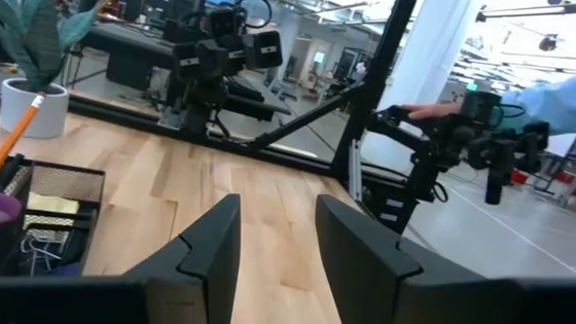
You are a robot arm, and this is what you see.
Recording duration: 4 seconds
I want to know the distance between the gripper fingertips and the organizer at [40, 209]. Answer in metres. Roughly is fine.
0.36 m

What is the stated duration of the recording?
The stated duration of the recording is 4 seconds.

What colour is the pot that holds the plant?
The pot is white.

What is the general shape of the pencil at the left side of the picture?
The pencil is long, thin and straight.

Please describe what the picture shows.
The picture shows a light wooden tabletop seen past two dark gripper fingers, with a potted plant and a black mesh container holding small items on the left, and black robotic equipment and a person's hand in the background.

